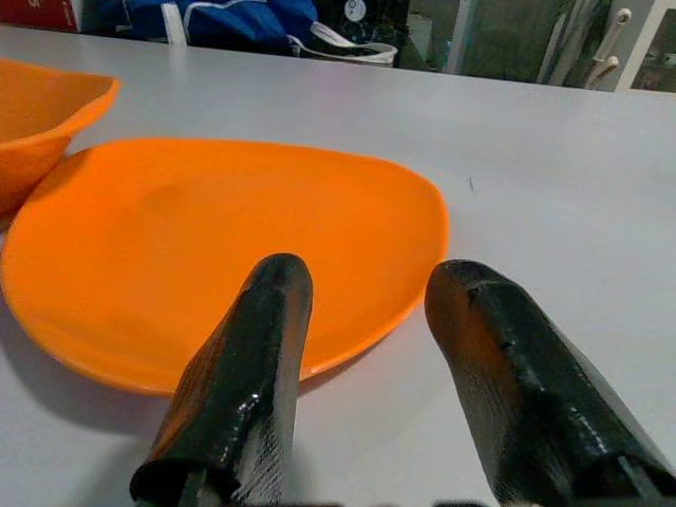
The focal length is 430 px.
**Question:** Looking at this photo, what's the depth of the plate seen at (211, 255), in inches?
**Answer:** approximately 8.4 in

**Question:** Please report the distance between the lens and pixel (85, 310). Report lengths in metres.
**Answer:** approximately 0.165 m

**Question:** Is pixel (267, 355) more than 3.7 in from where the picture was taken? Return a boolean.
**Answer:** false

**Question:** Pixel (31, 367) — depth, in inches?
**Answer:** approximately 5.9 in

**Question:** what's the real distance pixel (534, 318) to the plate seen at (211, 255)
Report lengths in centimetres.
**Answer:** approximately 17.1 cm

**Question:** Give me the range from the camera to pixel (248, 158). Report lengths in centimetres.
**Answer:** approximately 29.7 cm

